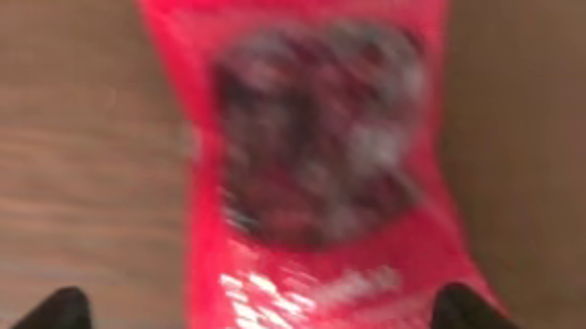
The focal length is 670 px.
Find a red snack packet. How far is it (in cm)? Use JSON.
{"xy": [303, 61], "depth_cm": 22.3}
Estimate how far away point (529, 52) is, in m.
0.275
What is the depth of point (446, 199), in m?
0.235
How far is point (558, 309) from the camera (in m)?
0.250
